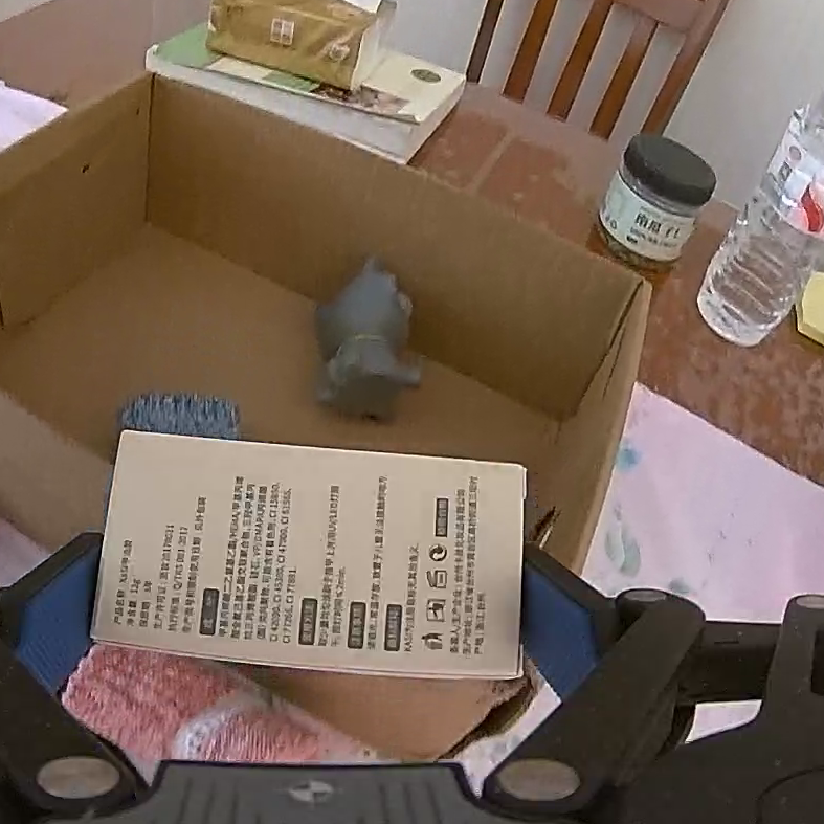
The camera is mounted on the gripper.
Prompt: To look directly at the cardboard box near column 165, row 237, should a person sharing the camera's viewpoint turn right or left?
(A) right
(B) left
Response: (B) left

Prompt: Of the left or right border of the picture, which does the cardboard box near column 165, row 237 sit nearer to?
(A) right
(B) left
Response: (B) left

